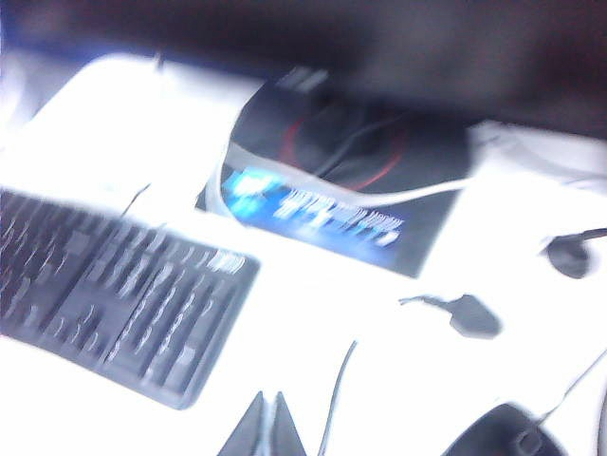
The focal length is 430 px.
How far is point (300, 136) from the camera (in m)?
0.473
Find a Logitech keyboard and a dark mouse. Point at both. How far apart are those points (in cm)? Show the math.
Logitech keyboard: pixel (137, 303), depth ~ 37.9 cm
Dark mouse: pixel (505, 431), depth ~ 28.3 cm
Difference in the image plane ~ 28.6 cm
Depth difference = 37.9 - 28.3 = 9.6 cm
Total distance = sqrt(difference in the image plane**2 + depth difference**2) = sqrt(28.6**2 + 9.6**2) = 30.2 cm
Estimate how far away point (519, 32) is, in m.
0.231
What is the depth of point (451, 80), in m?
0.272
